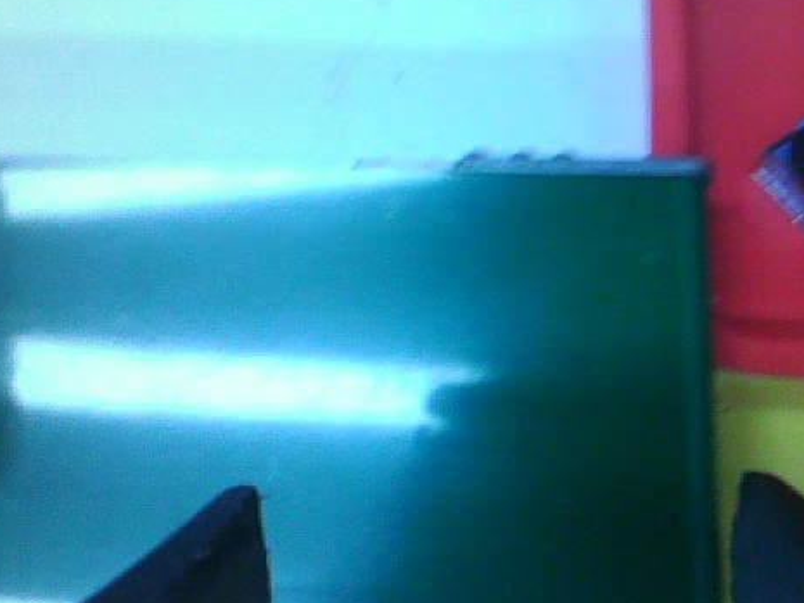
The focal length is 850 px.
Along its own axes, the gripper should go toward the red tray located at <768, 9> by 10.4 centimeters right and 6.4 centimeters up.
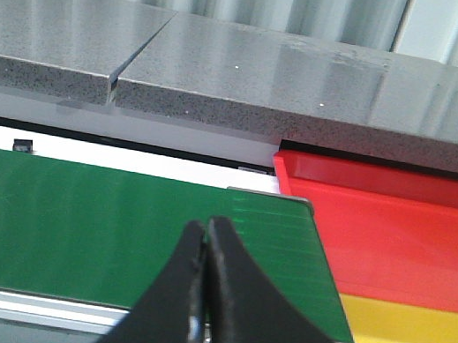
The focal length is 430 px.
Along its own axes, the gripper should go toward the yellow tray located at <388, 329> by 14.0 centimeters right and 19.4 centimeters down.
